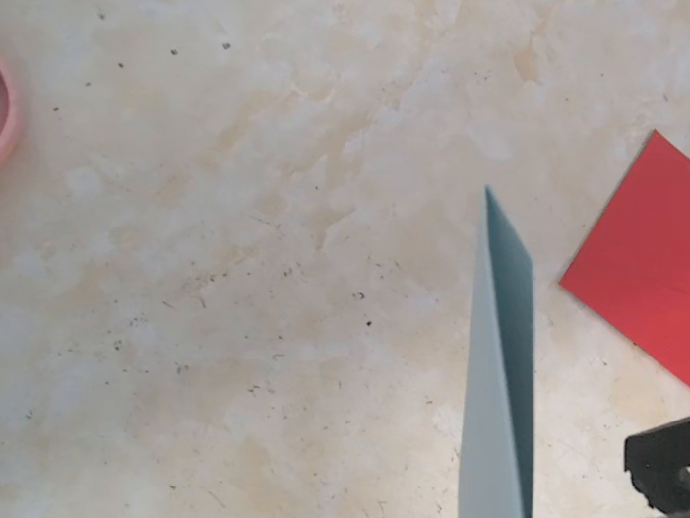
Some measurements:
**Please tell me the depth of pixel (x=75, y=387) as seen from the camera. Round it. Tell me briefly.**
Approximately 29 centimetres.

**More than 70 centimetres between the camera and pixel (x=255, y=315)? (Y/N)**
N

**Need to know the nearer one: pixel (x=136, y=12) or pixel (x=412, y=403). Tell me briefly.**
Pixel (x=412, y=403) is closest.

**From where this photo was taken, how far away is pixel (x=298, y=314)? Round it. Tell me briefly.**
Its depth is about 31 centimetres.

**Can you tell how far pixel (x=191, y=141) is from the camera? Round it. Tell me briefly.**
Its depth is about 34 centimetres.

**distance camera pixel (x=501, y=6)
Round it. Tell me briefly.**
It's roughly 38 centimetres from the lens.

**If I drew a straight line from pixel (x=75, y=387) to pixel (x=412, y=403), how long would it be? Round it. Tell me briefly.**
Estimated: 14 centimetres.

